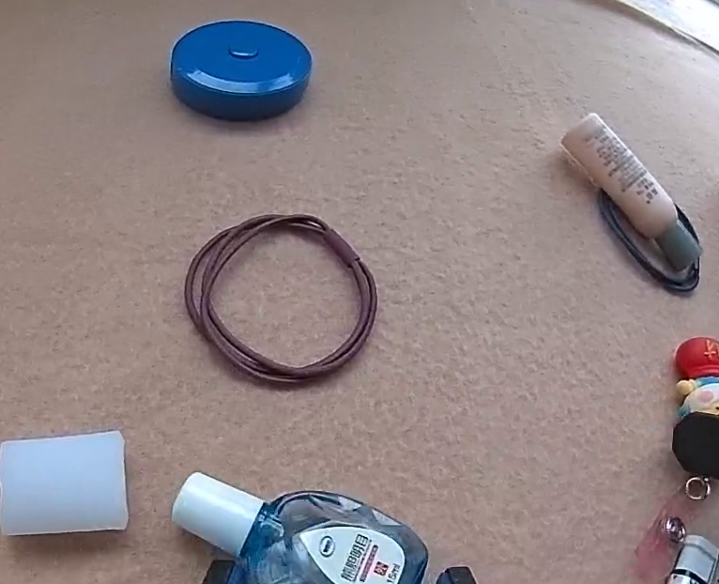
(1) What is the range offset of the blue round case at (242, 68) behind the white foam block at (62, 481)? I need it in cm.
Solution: 8.2
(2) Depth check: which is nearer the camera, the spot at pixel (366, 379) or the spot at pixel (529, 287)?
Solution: spot at pixel (366, 379)
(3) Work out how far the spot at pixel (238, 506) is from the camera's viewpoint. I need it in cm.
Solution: 11.1
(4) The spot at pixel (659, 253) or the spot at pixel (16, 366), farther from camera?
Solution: spot at pixel (659, 253)
